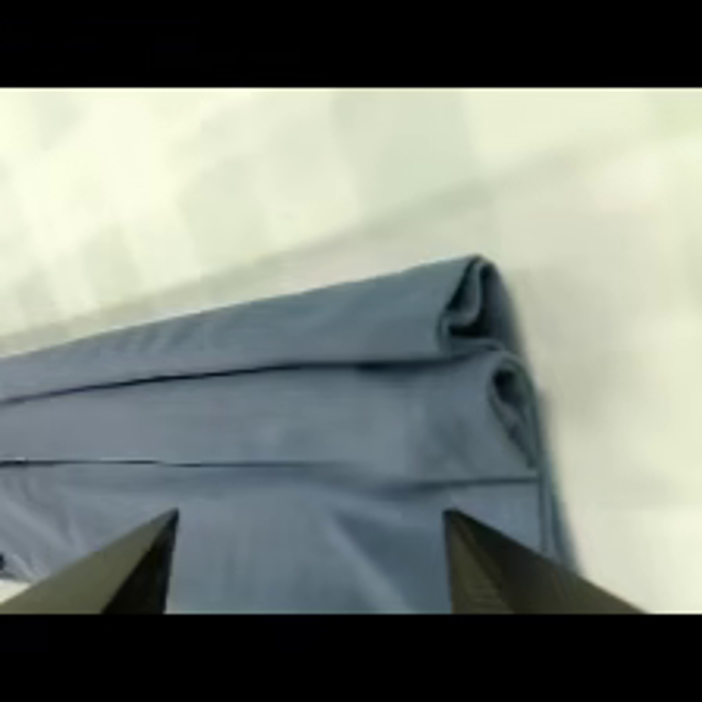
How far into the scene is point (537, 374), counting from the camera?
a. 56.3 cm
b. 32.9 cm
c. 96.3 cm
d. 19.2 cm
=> d
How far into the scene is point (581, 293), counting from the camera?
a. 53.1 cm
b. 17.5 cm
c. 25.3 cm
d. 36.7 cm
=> b
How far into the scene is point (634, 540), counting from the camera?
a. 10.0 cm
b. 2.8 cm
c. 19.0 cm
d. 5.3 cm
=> c
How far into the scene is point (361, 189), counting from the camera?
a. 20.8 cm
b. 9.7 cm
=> a
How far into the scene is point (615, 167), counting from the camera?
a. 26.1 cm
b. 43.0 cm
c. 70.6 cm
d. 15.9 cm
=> d
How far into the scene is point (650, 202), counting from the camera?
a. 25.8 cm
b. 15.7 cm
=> b
